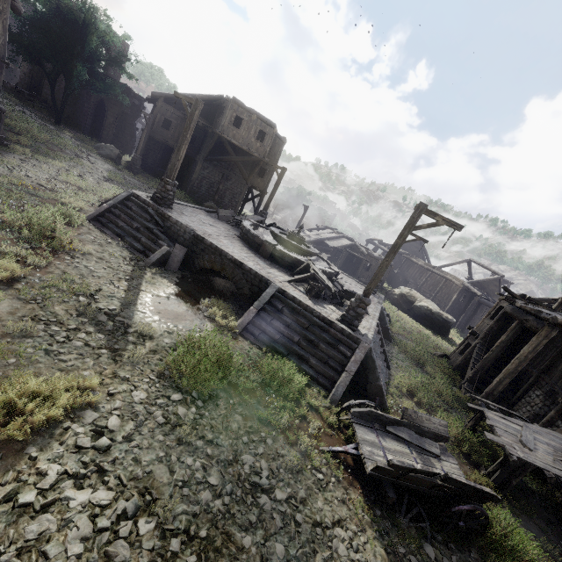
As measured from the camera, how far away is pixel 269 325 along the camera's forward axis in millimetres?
9547

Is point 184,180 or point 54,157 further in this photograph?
point 184,180

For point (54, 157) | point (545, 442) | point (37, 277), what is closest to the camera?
point (37, 277)

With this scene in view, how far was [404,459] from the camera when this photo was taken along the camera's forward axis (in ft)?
21.1

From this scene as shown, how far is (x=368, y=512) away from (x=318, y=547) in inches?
60.3

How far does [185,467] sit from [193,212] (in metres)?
12.8

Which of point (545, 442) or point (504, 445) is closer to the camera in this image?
point (504, 445)

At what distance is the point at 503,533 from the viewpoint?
6.09 meters

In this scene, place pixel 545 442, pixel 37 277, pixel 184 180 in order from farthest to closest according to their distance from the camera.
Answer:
pixel 184 180 > pixel 545 442 > pixel 37 277

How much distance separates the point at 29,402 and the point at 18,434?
0.54m

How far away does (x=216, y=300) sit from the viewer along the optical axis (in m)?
10.2

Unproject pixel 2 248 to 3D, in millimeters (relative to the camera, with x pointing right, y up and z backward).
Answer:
(-7147, 844, -7203)

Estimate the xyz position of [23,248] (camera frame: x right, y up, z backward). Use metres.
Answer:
(-6.91, 0.86, -7.54)

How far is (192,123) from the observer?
476 inches

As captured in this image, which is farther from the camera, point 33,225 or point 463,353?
point 463,353

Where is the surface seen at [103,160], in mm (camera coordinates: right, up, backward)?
(-14505, 9849, -22922)

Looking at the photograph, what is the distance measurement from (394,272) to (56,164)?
39094 mm

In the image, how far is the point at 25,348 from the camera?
16.8ft

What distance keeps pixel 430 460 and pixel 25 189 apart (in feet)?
54.1

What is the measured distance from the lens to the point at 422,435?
7.42m

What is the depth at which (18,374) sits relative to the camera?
15.0 feet

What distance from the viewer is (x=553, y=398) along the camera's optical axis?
12031mm

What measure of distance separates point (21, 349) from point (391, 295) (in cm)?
2946
